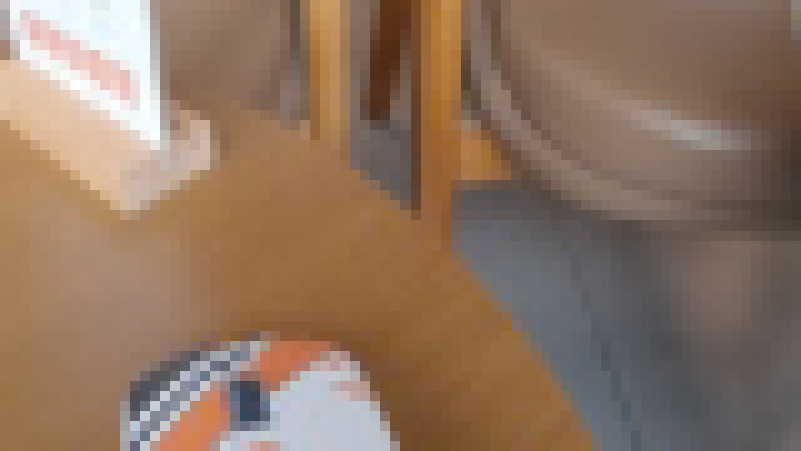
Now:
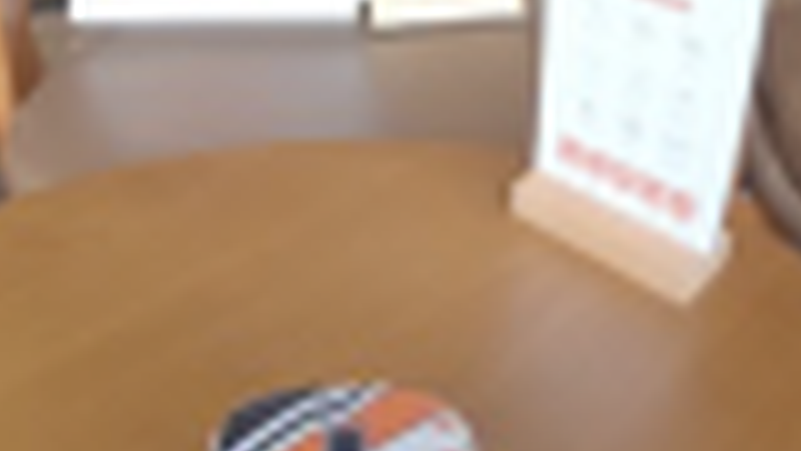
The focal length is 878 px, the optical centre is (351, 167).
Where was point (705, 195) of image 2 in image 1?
[141, 63]
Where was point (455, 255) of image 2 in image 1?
out of view
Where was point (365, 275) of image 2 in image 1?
out of view
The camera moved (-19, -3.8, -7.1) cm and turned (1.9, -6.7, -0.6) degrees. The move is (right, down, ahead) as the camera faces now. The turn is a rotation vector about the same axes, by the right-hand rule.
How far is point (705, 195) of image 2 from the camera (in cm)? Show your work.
Match in image 1: (141, 63)
Lens distortion: too large to triangulate
Depth ≈ 36.2 cm
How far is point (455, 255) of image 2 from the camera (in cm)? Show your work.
Match in image 1: out of view, so can't triangulate
Depth ≈ 41.1 cm
